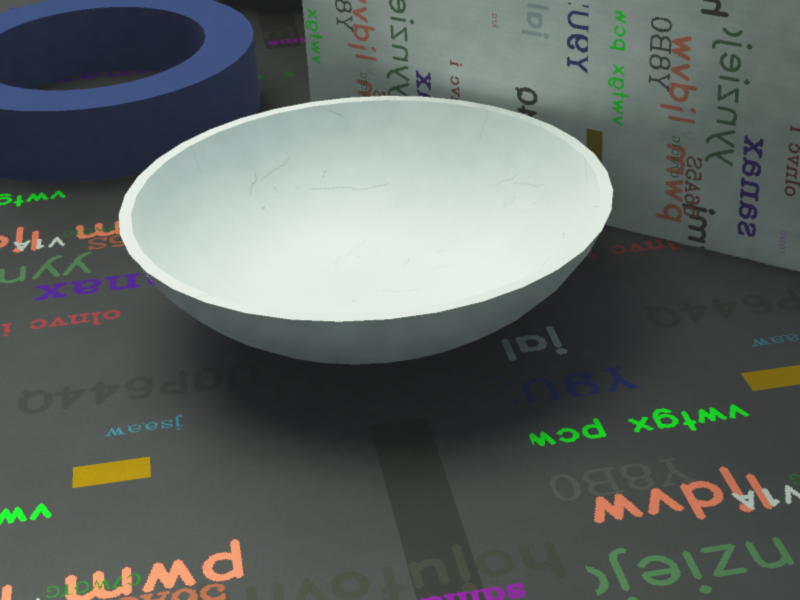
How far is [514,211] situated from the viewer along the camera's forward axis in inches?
15.87

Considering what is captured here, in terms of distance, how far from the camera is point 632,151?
1.319 feet

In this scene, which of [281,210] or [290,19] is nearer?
[281,210]

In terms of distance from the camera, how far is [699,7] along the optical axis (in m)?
0.372

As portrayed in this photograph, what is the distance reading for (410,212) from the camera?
418 mm

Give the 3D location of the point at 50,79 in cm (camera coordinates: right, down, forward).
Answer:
(-12.5, -7.9, 53.2)

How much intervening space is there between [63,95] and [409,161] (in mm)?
115

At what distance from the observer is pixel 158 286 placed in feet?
1.139

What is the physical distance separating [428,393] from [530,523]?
5.3 cm

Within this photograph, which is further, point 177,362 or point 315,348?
point 177,362

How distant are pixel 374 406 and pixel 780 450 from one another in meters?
0.093

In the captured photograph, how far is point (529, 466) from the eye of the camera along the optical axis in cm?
32.5

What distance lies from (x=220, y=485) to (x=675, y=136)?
0.156 metres

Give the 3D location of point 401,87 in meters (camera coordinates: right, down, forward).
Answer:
(0.000, -0.062, 0.436)

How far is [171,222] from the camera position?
1.277 feet

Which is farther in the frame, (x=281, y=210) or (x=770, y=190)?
(x=281, y=210)

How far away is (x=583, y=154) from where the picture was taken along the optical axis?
0.387 metres
